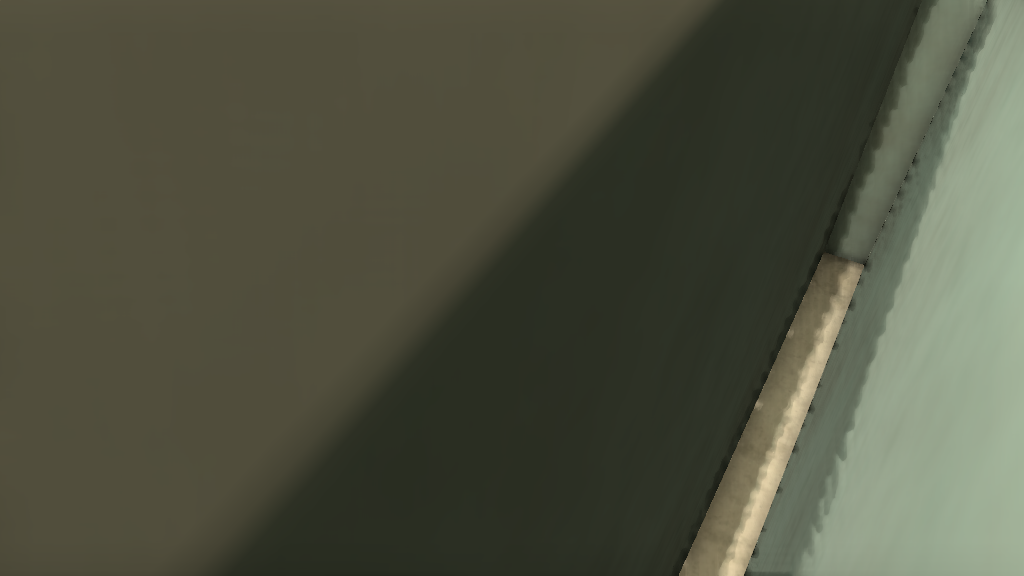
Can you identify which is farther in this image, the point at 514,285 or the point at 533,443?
the point at 533,443

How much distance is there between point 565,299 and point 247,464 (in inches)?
3.11

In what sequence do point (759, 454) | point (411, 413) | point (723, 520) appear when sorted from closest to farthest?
point (411, 413) < point (723, 520) < point (759, 454)

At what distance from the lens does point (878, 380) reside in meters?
0.484

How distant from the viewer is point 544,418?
0.154 meters

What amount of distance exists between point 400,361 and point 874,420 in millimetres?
423

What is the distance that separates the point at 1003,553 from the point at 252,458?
16.6 centimetres

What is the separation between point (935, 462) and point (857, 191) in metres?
1.500

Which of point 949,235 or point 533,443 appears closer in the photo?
point 533,443

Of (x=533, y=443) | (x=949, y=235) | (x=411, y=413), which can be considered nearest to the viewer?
(x=411, y=413)

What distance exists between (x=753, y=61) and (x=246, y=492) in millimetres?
194

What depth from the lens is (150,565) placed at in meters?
0.063

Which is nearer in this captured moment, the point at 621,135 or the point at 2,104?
the point at 2,104

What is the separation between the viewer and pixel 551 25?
9.1cm

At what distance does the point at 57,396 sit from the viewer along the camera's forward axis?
1.91 inches

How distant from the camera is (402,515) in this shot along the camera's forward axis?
4.20 inches

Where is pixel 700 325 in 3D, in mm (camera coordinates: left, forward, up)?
(-90, 312, -18)

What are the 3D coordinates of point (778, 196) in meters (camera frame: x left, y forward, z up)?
(-0.160, 0.394, 0.055)

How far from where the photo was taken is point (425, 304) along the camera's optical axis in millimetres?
89

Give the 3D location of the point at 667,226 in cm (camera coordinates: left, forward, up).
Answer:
(-4.4, 18.8, 1.8)

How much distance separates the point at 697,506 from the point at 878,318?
36.0 centimetres

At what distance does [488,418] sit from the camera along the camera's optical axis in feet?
0.405

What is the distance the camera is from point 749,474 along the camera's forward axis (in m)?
1.323
